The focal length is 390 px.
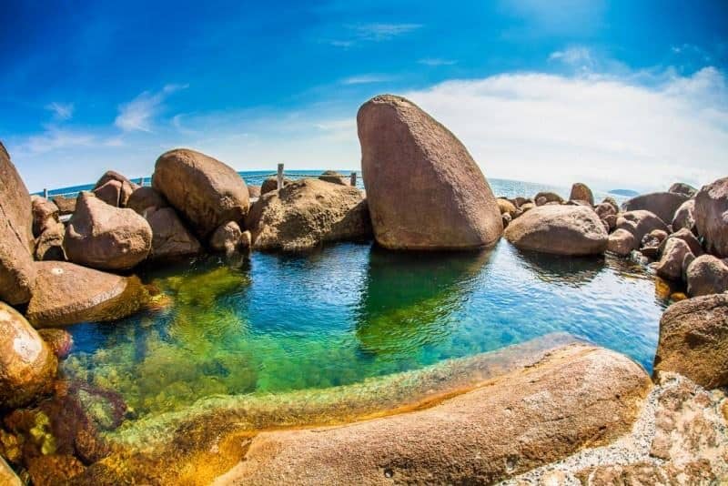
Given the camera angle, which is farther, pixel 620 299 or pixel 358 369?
pixel 620 299

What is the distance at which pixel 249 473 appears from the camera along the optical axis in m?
3.91

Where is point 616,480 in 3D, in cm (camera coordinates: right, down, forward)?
(230, 217, 352)

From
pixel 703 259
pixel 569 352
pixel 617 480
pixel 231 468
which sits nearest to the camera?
pixel 617 480

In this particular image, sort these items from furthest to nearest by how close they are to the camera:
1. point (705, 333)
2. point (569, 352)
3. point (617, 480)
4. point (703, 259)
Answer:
point (703, 259)
point (569, 352)
point (705, 333)
point (617, 480)

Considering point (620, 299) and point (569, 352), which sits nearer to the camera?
point (569, 352)

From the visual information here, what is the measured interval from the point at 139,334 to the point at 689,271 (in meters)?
12.2

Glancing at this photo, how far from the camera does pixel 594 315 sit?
838 centimetres

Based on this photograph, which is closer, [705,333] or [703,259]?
[705,333]

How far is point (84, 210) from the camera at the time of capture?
31.8 feet

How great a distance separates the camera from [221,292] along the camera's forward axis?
9703 millimetres

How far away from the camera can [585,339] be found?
24.0ft

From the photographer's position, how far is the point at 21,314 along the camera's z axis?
671cm

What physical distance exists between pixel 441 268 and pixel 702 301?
22.0 feet

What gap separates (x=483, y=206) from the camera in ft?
46.8

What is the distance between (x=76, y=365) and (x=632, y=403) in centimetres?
810

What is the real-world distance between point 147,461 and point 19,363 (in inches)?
104

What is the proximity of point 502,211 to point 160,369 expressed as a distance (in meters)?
15.9

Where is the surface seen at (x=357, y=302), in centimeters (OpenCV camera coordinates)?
(-16, 141, 916)

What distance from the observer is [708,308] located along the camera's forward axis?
5219 millimetres

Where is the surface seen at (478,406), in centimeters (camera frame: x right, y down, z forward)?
(133, 190, 450)

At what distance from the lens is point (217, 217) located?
1311cm

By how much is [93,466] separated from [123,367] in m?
2.27
